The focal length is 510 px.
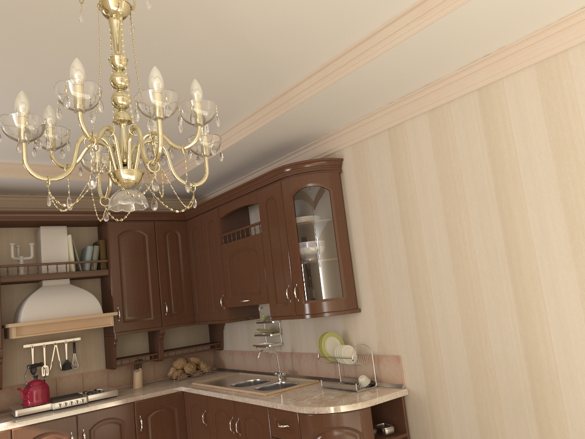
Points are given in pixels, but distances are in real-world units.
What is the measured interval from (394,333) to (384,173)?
972mm

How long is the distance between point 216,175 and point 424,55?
7.28ft

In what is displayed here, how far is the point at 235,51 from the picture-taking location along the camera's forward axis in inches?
93.5

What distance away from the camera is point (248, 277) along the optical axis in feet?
12.5

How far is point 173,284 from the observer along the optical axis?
4473mm

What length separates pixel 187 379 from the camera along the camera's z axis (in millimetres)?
4422

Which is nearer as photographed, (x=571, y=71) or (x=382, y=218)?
(x=571, y=71)

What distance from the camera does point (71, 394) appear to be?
3863mm

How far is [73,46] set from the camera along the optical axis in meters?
2.17

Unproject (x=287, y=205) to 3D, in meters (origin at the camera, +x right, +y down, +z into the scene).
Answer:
(-0.03, -0.09, 3.40)

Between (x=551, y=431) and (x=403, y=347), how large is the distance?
887mm

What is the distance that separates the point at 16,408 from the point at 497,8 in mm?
3851

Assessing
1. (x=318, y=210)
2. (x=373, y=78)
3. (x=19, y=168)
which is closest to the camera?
(x=373, y=78)

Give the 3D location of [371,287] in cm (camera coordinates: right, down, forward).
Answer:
(50, 43, 320)

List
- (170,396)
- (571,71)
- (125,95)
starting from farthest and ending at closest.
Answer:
(170,396) > (571,71) > (125,95)

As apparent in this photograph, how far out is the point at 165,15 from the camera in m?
2.02

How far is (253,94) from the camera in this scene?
2893 millimetres

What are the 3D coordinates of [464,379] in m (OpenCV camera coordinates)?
(0.90, 0.84, 2.67)

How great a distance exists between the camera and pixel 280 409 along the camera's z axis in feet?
9.75

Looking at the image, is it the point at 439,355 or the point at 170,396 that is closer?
the point at 439,355

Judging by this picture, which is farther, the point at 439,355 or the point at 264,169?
the point at 264,169

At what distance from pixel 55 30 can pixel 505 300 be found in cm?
235

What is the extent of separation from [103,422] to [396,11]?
331cm
